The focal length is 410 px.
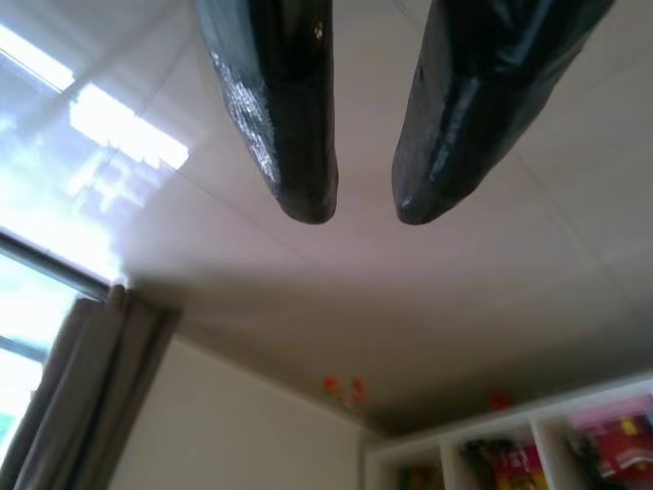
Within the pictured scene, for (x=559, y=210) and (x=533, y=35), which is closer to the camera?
(x=533, y=35)

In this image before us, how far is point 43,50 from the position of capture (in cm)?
86.0

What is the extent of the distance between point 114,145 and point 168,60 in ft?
0.81

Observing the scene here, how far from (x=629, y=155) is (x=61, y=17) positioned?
122.0 centimetres

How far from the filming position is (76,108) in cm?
91.5

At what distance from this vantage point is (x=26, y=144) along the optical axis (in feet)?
3.17

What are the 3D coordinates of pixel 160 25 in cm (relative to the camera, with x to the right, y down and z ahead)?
(-33.5, -43.3, 82.9)

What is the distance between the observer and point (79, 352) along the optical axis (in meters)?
1.10

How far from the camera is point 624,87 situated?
830mm

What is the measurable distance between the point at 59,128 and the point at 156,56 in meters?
0.30

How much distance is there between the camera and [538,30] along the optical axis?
0.11 m

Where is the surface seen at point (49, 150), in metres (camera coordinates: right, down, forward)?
(-0.657, -0.211, 0.974)

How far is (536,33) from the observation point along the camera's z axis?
11.1 centimetres

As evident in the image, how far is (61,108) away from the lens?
91.6cm

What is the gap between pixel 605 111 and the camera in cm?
85.6

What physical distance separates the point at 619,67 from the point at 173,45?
0.90m

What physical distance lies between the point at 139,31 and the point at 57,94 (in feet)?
0.79

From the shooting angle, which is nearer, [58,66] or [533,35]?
[533,35]

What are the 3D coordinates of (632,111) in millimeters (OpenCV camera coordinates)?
(628, -264, 849)

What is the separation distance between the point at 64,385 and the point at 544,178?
4.193ft
